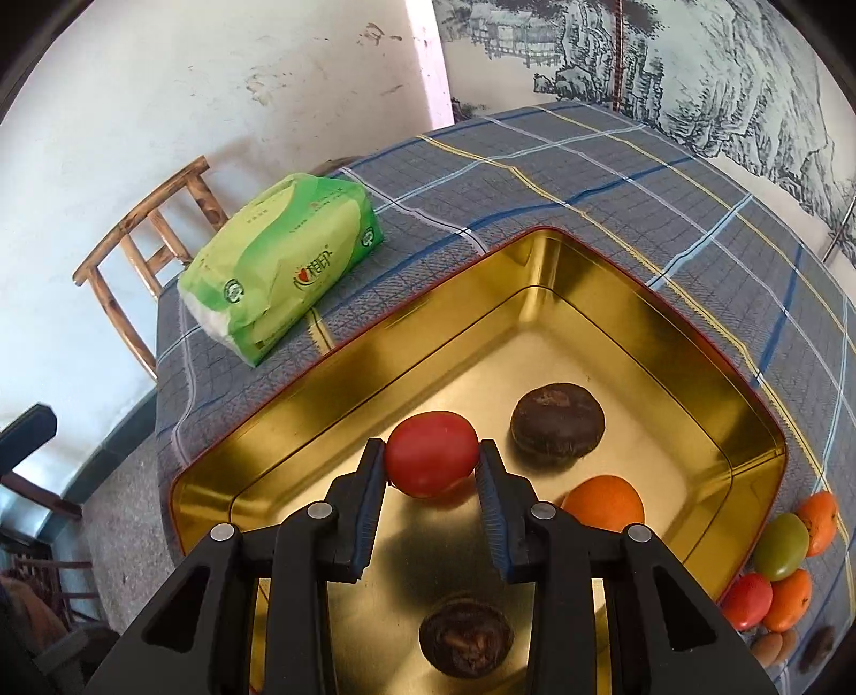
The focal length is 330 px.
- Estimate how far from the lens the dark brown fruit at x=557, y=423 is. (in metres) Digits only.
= 0.12
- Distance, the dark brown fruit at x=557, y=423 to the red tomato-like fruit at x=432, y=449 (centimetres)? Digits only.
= 5
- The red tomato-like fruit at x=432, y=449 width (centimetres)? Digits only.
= 3
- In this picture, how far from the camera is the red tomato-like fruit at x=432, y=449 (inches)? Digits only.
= 4
